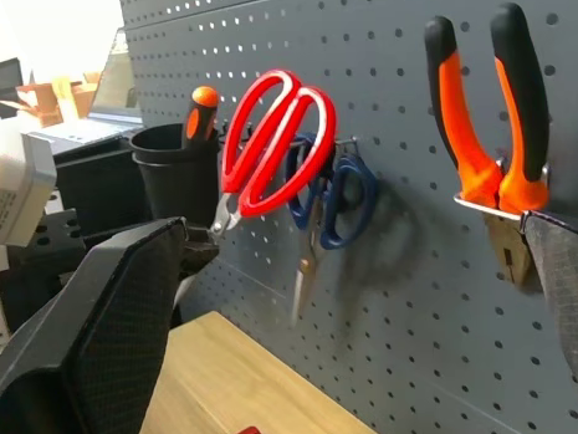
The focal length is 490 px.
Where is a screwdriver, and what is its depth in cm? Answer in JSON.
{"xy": [198, 128], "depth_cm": 41.3}
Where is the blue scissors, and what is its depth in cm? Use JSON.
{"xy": [328, 199], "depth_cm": 35.0}
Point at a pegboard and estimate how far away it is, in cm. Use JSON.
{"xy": [441, 355], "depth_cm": 34.6}
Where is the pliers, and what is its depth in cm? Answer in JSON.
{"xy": [502, 195], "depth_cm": 24.0}
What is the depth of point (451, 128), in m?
0.233
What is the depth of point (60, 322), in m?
0.066
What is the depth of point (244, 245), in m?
0.555
